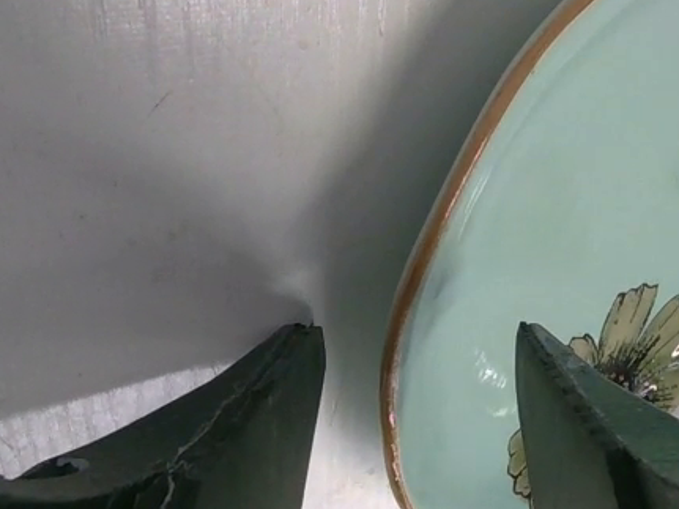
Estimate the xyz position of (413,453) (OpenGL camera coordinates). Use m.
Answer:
(0.018, -0.051, -0.172)

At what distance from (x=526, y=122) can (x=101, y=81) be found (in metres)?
0.087

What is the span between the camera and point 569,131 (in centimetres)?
15.7

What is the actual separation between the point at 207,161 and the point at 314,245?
3.2cm

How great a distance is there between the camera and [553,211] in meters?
0.171

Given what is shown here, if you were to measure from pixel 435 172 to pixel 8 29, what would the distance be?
0.091m

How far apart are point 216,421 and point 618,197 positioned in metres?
0.141

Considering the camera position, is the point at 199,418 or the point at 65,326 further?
the point at 65,326

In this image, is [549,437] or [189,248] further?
[189,248]

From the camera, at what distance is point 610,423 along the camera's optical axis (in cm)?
8.2

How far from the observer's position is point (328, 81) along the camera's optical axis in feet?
0.413

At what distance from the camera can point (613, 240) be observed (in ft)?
0.642

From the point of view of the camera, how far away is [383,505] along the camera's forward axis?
209 mm

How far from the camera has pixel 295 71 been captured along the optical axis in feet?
0.396

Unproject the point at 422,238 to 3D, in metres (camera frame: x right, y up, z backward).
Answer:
(0.016, 0.004, -0.140)

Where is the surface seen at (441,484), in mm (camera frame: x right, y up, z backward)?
(27, -63, -184)

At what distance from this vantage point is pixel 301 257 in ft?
0.464

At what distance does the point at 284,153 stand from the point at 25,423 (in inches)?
2.55

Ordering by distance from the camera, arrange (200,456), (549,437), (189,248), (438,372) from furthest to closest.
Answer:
(438,372), (189,248), (549,437), (200,456)

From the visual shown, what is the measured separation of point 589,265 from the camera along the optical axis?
194 mm

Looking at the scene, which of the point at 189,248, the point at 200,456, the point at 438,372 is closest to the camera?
the point at 200,456

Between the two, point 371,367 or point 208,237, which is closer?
point 208,237
